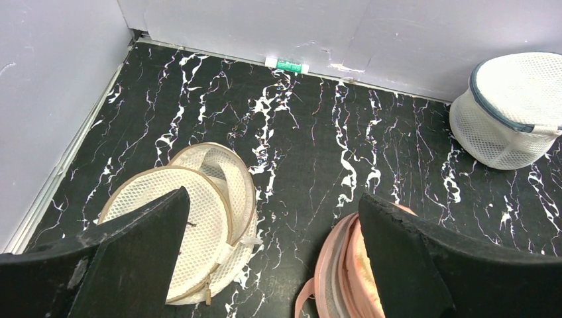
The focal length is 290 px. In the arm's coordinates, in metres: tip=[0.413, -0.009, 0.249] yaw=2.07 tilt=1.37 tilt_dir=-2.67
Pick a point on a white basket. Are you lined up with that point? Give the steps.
White basket: at (506, 112)
Spot straight below the gripper: (248, 266)
Offset right in the image ≈ 0.334 m
Offset up in the image ≈ 0.189 m
Image right, in the arm's axes = (cos(yaw), sin(yaw)) = (cos(2.07), sin(2.07)) = (-0.479, 0.878)
Image up, in the arm's axes = (-sin(yaw), cos(yaw)) = (-0.878, -0.479)
Move = offset right × image right + offset up × image up = 0.334 × (-0.479, 0.878) + 0.189 × (-0.878, -0.479) = (-0.326, 0.203) m
Target = tip + move = (0.413, -0.009) + (-0.326, 0.203) = (0.087, 0.194) m
Length of the move = √((-0.326)² + 0.203²) = 0.384 m
Lined up (within 0.02 m)? 0.384 ≥ 0.02, so no
